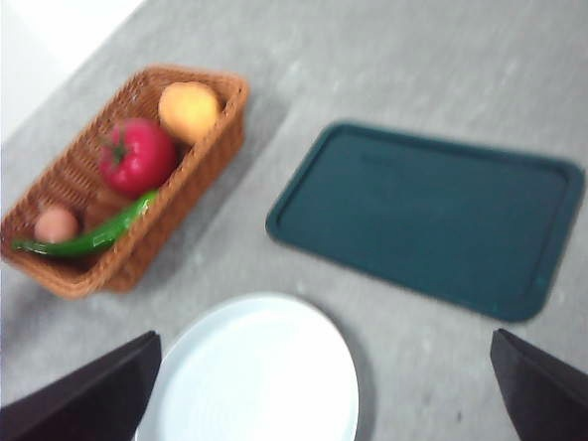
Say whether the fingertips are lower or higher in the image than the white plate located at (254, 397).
Higher

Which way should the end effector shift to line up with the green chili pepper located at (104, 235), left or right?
Left

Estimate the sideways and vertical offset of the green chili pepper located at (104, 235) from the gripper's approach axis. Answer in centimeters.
Left 23.1 centimeters, then down 9.7 centimeters

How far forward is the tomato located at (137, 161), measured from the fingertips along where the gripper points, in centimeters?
Roughly 36.9 centimeters

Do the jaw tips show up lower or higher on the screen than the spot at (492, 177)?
Lower

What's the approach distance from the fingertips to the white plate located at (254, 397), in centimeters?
Roughly 18.8 centimeters

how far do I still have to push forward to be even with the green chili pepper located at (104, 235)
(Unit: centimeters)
Roughly 33.5 centimeters

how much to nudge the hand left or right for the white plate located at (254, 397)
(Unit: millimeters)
Left 58 millimeters

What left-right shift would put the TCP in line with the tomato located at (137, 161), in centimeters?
Left 19.9 centimeters

